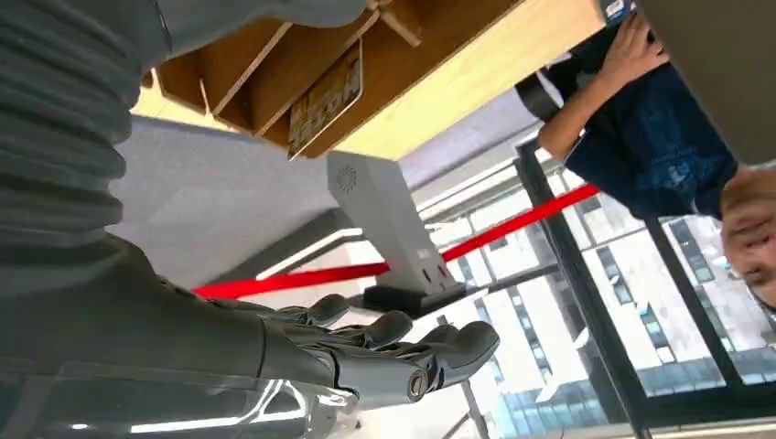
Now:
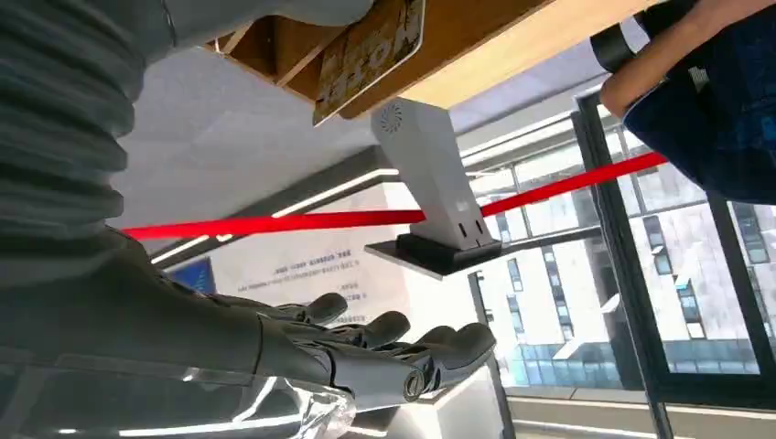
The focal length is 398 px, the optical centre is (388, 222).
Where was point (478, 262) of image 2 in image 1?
[445, 305]
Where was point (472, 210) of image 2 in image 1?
[433, 257]
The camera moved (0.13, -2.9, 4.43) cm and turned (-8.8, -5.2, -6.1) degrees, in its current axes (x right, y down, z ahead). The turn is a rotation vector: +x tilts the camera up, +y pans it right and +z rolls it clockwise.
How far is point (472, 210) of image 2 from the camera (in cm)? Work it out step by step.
Match in image 1: (433, 257)
Lens distortion: small
With the camera's turn undone = (433, 257) rotated by (8.8, 5.2, 6.1) degrees = (469, 202)
Shift in y = 202 - 210 = -8 px, too small to triangulate
Depth by eye ≈ 130.8 cm
